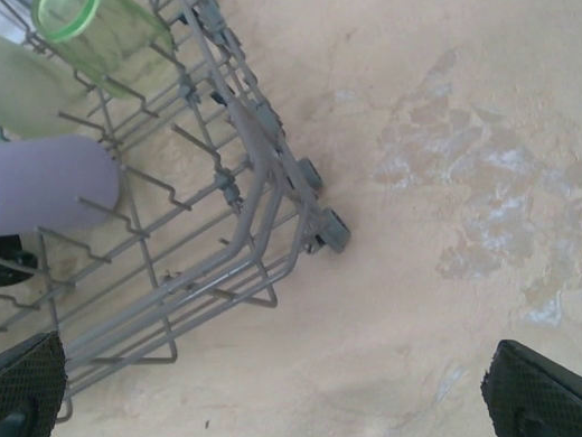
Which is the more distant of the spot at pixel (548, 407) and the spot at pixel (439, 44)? The spot at pixel (439, 44), it's more distant.
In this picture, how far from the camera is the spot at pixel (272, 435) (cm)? I'd say 31.0 cm.
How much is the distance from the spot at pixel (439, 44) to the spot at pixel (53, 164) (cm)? I get 31.2 cm.
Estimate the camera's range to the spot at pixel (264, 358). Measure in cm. 32.8 cm.
